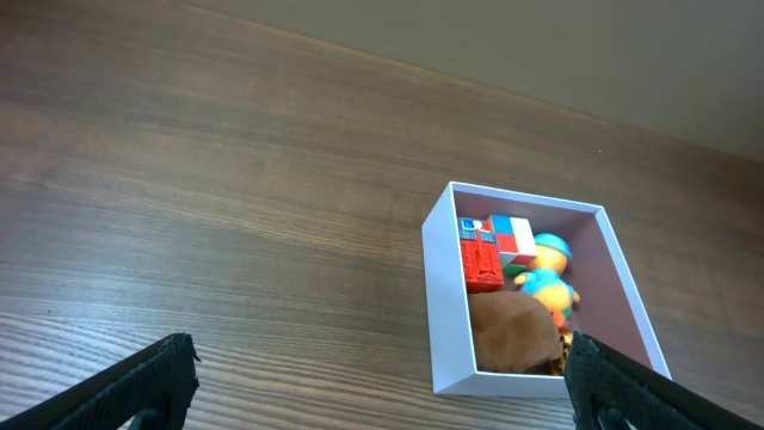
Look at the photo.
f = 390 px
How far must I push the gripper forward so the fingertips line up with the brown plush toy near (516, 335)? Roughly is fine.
About 0.18 meters along the axis.

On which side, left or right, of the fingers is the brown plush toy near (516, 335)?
Right.

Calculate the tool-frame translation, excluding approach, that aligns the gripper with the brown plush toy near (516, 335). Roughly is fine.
Shift 0.11 meters to the right and 0.16 meters down.

